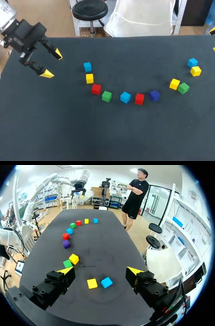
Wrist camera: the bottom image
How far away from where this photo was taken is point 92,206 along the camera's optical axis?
3433 mm

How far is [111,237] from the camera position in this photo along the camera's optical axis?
0.468 meters

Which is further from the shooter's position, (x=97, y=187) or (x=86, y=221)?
(x=97, y=187)

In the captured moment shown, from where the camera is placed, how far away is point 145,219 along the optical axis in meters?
3.532

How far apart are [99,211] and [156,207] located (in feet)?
12.963

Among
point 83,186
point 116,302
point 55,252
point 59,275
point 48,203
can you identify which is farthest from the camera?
point 48,203

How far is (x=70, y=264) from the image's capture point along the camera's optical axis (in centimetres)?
25.1

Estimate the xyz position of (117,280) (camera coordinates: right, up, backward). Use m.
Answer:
(0.058, -0.154, -0.261)

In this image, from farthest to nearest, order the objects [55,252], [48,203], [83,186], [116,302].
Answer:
[48,203], [83,186], [55,252], [116,302]

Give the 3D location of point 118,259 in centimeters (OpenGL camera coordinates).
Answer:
(7.8, -8.4, -34.1)

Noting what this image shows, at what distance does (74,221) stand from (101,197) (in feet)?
7.740

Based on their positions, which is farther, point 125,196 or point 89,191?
point 125,196

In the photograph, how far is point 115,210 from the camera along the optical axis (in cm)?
357.8

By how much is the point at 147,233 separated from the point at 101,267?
8.667 feet

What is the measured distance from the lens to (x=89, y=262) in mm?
309

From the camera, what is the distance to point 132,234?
6.723ft

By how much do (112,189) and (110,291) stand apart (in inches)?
187.69

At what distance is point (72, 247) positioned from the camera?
35.6 centimetres

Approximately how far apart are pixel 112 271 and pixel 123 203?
4761mm

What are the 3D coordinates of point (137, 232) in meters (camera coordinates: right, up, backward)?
(1.150, 0.378, -2.204)

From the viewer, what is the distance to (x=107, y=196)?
3238 mm

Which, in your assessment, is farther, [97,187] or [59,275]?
[97,187]

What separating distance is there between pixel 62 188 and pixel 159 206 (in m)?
5.415
